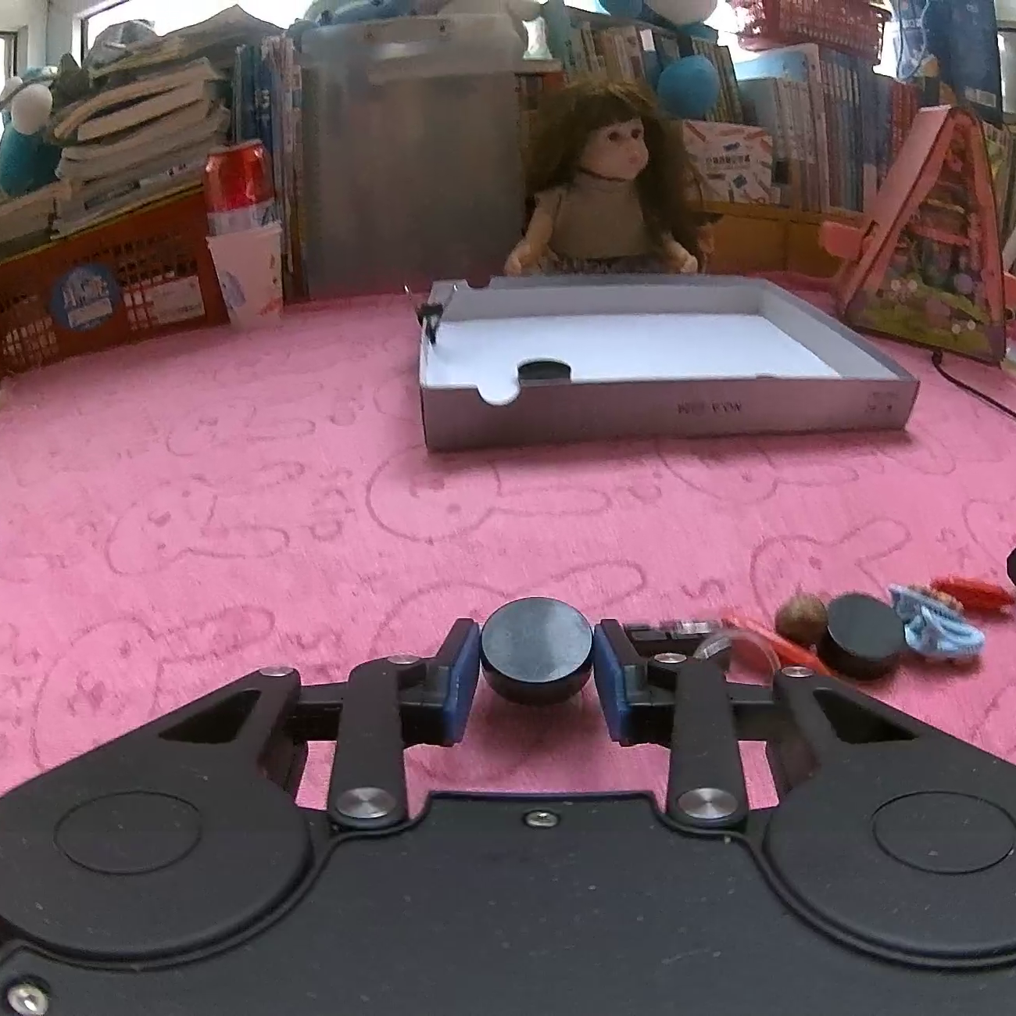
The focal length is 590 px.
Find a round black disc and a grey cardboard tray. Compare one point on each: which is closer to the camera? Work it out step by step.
Round black disc: at (536, 643), depth ≈ 14.6 cm
Grey cardboard tray: at (661, 407), depth ≈ 29.6 cm
Depths: 14.6 < 29.6
Closer: round black disc
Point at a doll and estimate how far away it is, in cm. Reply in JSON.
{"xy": [614, 204], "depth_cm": 50.4}
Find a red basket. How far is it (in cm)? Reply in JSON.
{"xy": [91, 305], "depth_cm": 48.9}
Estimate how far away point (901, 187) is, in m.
0.43
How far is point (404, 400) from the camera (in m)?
0.35
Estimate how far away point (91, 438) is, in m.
0.32
